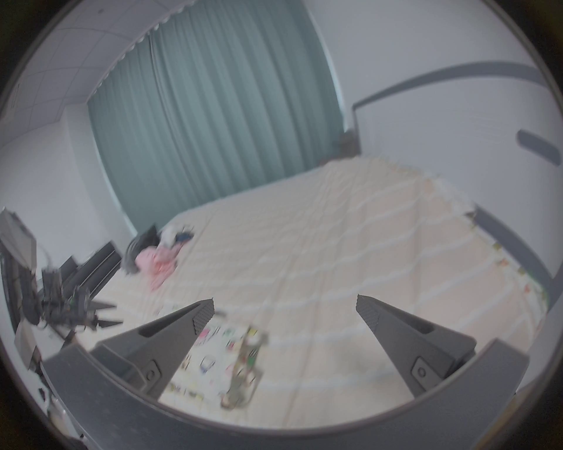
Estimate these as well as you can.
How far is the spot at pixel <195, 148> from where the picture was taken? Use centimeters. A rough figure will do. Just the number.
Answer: 142
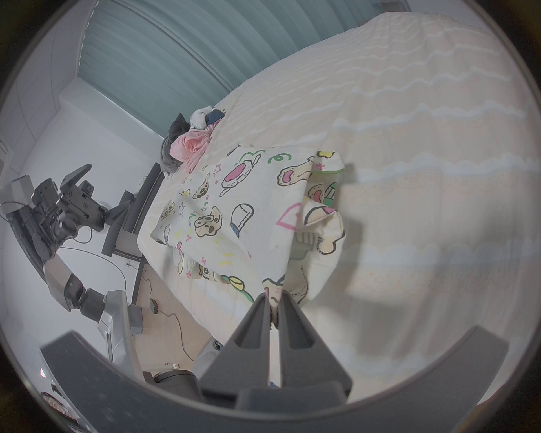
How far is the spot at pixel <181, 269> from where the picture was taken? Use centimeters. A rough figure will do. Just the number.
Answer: 18
